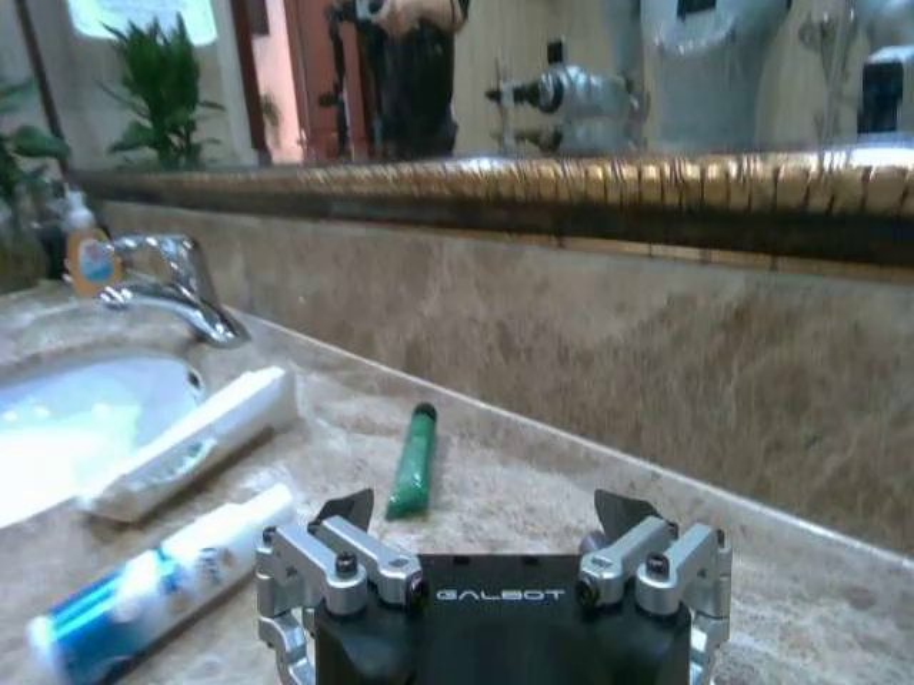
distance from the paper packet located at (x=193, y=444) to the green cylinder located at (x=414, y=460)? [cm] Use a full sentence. The distance from the paper packet located at (x=193, y=444) to the green cylinder located at (x=414, y=460) is 18.6 centimeters.
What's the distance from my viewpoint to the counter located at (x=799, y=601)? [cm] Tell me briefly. The depth of the counter located at (x=799, y=601) is 26.9 centimeters.
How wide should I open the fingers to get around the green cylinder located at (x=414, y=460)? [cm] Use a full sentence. From the image, the width of the green cylinder located at (x=414, y=460) is estimated at 2.9 centimeters.
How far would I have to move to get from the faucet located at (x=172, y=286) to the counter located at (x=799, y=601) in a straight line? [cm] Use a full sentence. distance from the faucet located at (x=172, y=286) to the counter located at (x=799, y=601) is roughly 75.7 centimeters
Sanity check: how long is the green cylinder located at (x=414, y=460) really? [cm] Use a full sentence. The span of the green cylinder located at (x=414, y=460) along its longest direction is 9.2 centimeters.
